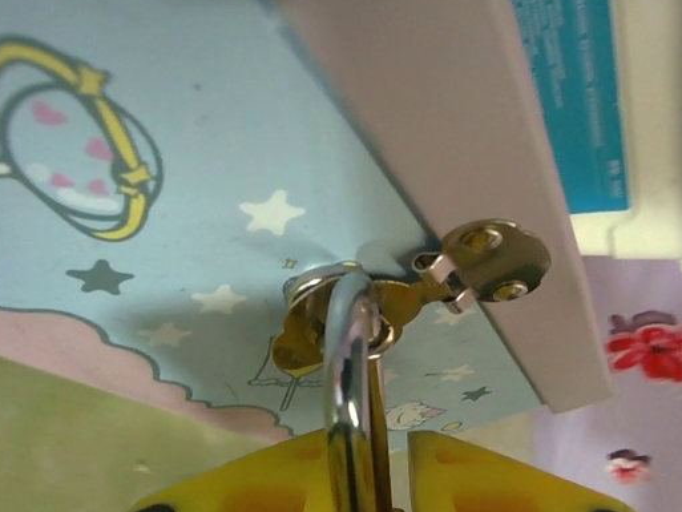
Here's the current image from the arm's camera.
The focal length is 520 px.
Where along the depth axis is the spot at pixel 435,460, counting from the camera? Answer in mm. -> 76 mm
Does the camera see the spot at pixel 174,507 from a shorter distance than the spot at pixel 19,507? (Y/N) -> Y
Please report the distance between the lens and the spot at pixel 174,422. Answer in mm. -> 151 mm
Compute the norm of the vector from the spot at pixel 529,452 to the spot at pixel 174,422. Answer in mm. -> 504 mm
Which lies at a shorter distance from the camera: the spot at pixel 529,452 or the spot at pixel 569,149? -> The spot at pixel 569,149
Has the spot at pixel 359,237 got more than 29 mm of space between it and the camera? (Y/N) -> Y
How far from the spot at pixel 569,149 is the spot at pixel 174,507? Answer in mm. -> 317 mm
